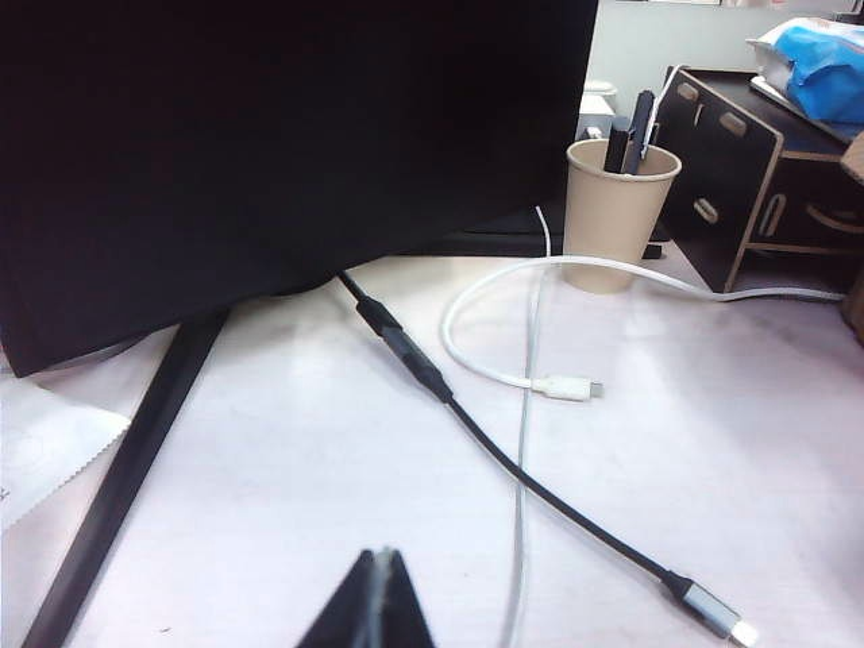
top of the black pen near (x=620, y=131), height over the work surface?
12.4 centimeters
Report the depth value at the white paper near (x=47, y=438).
29.8 centimeters
